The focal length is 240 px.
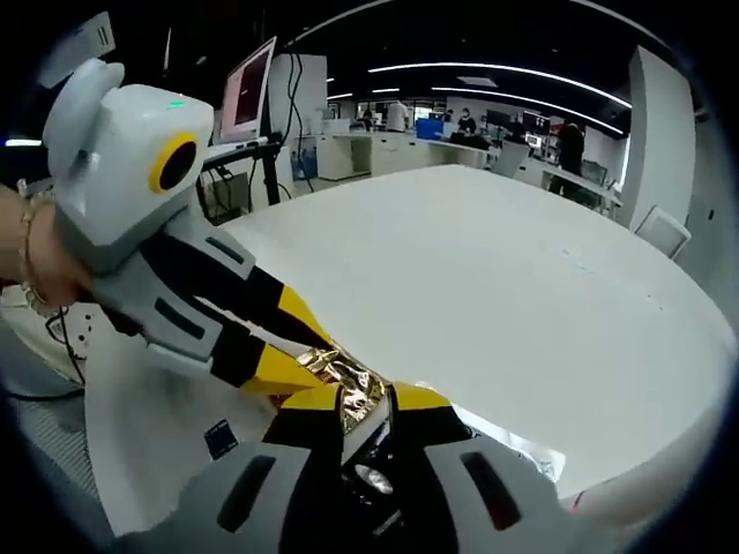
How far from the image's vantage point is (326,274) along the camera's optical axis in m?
0.25

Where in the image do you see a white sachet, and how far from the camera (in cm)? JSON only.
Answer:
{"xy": [536, 451], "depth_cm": 9.1}

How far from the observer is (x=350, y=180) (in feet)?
11.17

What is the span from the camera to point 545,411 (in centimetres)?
11.3

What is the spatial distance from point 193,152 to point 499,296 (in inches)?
10.17

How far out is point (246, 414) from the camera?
0.407 feet

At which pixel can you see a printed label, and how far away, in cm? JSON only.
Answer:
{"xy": [215, 435], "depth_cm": 10.7}

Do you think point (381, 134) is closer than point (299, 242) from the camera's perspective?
No

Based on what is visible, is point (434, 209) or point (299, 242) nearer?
point (299, 242)

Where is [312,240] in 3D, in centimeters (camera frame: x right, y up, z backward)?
(-7.2, 4.9, -31.5)

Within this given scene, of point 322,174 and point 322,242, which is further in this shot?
point 322,174

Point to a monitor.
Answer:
(248,82)

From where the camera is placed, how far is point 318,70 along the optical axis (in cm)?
317.8

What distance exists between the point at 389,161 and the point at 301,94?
230.2 centimetres

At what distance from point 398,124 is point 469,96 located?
2399mm

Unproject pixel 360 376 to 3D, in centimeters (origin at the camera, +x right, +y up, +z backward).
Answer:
(-0.4, -6.5, -15.2)

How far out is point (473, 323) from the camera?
0.19 m

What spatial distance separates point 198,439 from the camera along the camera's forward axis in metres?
0.10

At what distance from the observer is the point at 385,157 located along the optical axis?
2.56 metres

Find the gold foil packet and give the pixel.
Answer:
(346, 383)

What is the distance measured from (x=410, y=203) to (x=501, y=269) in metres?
0.23
